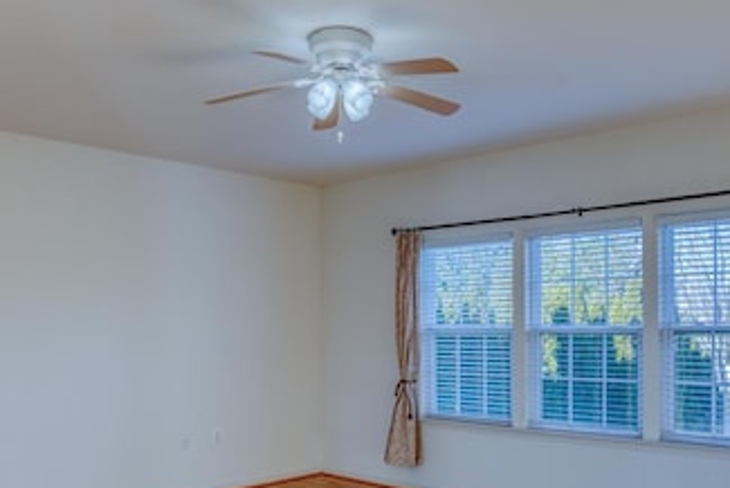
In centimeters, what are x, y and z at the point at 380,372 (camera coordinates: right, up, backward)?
(15, -114, -617)

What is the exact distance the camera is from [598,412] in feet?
15.7

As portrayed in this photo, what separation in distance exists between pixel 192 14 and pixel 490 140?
2.57 metres

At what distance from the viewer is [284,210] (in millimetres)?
6585

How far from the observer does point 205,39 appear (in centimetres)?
339

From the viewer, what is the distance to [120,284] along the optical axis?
5469mm

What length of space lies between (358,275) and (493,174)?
5.34ft

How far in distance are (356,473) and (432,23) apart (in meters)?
4.30

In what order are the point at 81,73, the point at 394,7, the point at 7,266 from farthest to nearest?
1. the point at 7,266
2. the point at 81,73
3. the point at 394,7

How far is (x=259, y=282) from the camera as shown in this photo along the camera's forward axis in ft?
20.8

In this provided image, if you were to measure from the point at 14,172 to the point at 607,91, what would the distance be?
152 inches

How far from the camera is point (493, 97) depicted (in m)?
4.17

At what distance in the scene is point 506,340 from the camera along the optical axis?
538cm

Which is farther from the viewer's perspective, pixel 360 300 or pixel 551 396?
pixel 360 300

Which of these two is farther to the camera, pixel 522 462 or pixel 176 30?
pixel 522 462

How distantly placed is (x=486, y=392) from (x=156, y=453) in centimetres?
264

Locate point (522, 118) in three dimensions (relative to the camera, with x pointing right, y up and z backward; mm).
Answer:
(996, 771, -4578)

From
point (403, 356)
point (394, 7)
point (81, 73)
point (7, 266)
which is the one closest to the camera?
point (394, 7)

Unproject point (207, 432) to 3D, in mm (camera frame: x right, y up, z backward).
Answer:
(-1298, -1575, -5820)

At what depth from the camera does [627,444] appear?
14.8 feet

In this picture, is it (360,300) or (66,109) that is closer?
(66,109)

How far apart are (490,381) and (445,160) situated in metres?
1.78

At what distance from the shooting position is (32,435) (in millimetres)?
4887
